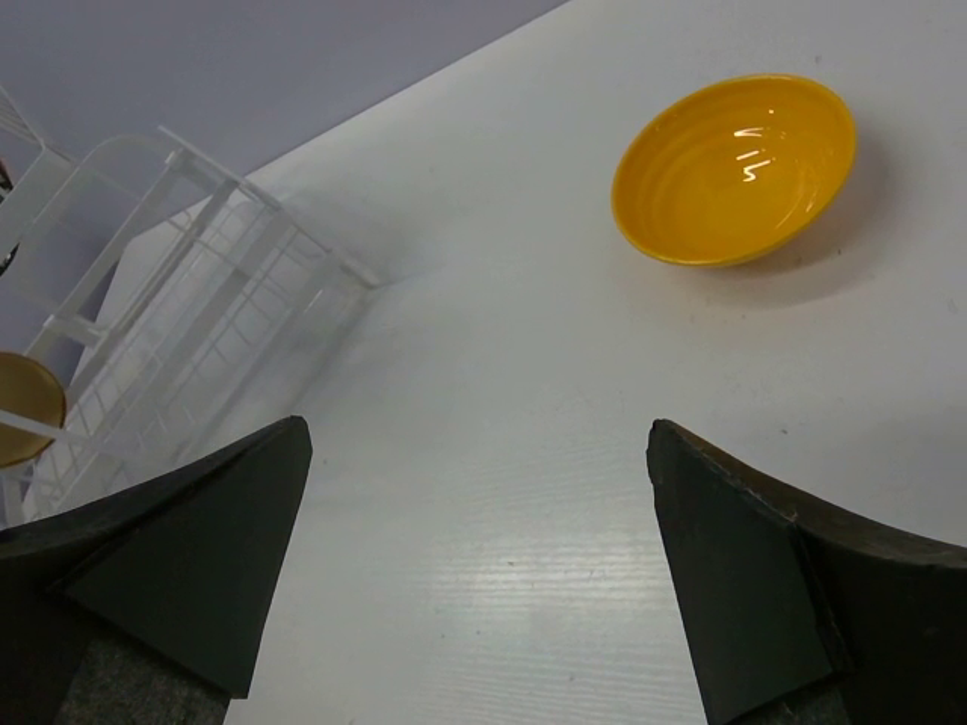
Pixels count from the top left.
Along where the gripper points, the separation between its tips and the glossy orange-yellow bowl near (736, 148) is 25 cm.
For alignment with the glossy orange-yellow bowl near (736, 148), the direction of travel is right.
